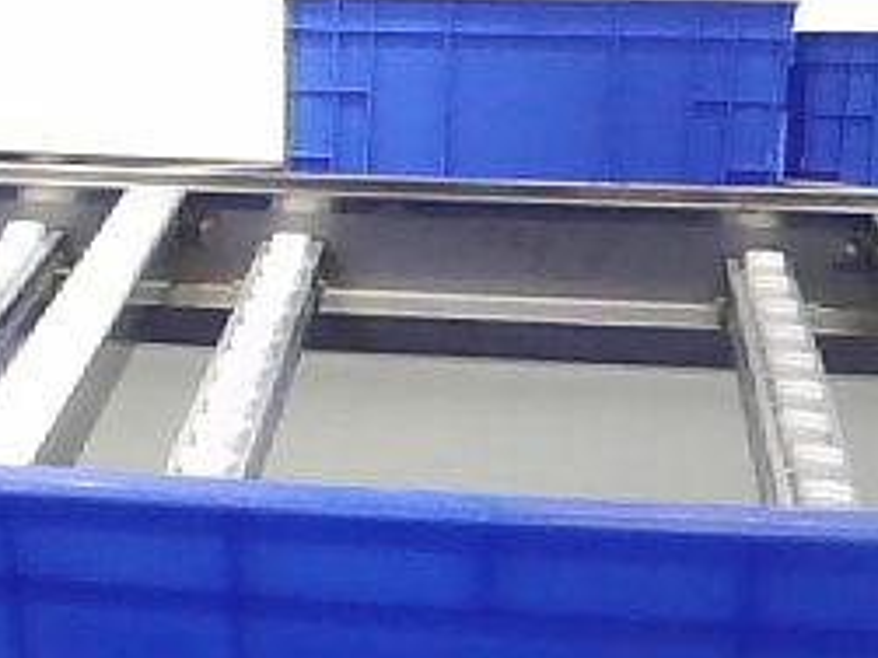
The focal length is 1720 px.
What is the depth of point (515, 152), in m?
1.475
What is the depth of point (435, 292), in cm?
114.4
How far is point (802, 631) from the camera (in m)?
0.461
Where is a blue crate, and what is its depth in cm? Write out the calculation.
Location: (442, 89)
Edge pixels: (287, 84), (783, 92)
Size in the image = sqrt((783 - 287)**2 + (92 - 84)**2) = 496 px
Real size ~ 41.6 cm
Distance = focal length * real size / size in the image = 1720 * 41.6 / 496 = 144.3 cm
